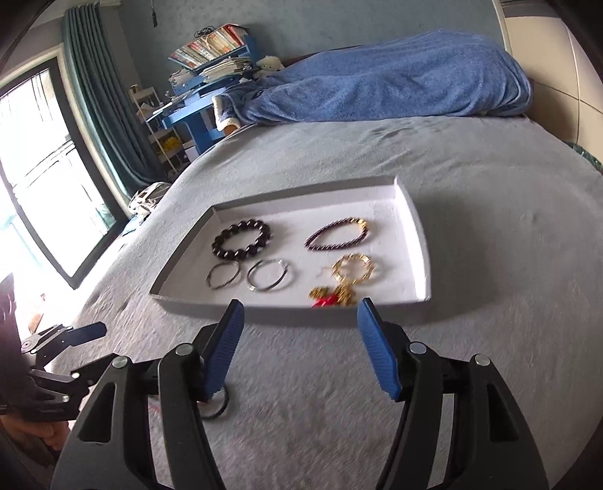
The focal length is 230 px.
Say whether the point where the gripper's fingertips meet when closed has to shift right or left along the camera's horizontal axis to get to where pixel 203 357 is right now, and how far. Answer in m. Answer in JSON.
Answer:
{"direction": "left", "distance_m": 0.036}

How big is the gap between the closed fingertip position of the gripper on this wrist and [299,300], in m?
0.092

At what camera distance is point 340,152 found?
480 mm

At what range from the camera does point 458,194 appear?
0.898ft

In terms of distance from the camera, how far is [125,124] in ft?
4.448

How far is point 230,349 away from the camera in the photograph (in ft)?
0.297

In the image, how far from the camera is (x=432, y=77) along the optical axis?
58.7 cm

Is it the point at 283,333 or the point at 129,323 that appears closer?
the point at 283,333

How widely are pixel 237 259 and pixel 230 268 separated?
1.6cm

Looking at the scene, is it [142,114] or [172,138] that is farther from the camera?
[172,138]

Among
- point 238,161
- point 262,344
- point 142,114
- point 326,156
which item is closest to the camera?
point 262,344

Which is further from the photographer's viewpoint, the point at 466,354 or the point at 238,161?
the point at 238,161

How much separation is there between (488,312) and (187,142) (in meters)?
2.379

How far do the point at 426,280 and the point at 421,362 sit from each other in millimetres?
104

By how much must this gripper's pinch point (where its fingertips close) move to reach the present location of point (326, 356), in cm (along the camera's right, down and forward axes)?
(2.1, 5.0, 4.1)

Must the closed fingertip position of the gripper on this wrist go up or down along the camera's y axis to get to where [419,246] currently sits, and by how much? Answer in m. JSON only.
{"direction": "up", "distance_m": 0.037}

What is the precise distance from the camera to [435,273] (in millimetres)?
196

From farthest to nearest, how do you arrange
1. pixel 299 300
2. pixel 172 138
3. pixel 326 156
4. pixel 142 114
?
1. pixel 172 138
2. pixel 142 114
3. pixel 326 156
4. pixel 299 300

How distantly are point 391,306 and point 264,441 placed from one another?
5.43 inches

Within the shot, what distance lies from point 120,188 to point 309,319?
6.855ft

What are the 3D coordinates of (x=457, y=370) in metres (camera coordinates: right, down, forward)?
(0.059, 0.046, 0.062)

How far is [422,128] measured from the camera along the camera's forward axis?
1.675 ft

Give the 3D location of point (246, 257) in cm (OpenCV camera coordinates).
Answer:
(-6.6, 1.2, 29.1)

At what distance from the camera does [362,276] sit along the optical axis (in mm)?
213

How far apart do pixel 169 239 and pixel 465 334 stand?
0.468 meters

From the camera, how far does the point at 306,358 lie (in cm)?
17.3

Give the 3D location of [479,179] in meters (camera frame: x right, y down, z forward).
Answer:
(0.297, -0.111, 0.284)
